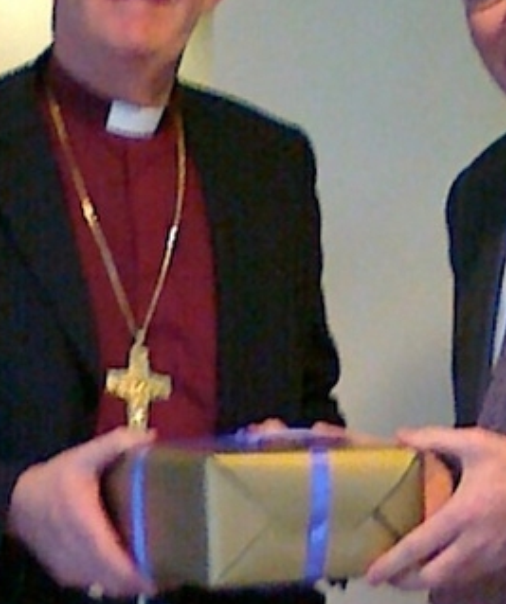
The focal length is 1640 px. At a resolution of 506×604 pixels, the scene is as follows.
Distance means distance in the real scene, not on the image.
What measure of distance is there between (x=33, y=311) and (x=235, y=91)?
995mm

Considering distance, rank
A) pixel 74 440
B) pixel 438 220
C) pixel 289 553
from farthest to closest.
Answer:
pixel 438 220, pixel 74 440, pixel 289 553

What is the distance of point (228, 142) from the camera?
5.76 feet

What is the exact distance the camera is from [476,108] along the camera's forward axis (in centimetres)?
228

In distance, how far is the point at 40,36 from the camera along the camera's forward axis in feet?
12.8

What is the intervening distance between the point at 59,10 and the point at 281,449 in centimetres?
65

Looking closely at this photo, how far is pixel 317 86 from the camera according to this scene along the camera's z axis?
7.94 ft

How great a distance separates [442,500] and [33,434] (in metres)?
0.43

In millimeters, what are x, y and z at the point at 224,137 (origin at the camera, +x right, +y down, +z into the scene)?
(-29, -173, 1760)

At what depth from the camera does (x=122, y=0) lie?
64.0 inches

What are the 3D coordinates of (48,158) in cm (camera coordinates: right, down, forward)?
(-20, -14, 163)

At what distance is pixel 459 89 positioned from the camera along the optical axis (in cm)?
230

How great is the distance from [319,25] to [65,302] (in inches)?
39.2

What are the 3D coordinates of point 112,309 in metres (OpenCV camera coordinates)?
(-0.13, 0.01, 1.59)

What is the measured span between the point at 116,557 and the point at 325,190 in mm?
1180

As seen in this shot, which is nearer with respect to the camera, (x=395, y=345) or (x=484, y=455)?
(x=484, y=455)

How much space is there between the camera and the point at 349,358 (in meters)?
2.39

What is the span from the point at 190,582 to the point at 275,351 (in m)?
0.46

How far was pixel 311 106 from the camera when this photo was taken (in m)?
2.43

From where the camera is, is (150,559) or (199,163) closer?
(150,559)

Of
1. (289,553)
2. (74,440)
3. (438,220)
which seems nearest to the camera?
(289,553)

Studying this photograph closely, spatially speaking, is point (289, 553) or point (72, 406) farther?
point (72, 406)

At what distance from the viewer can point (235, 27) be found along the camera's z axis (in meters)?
2.47
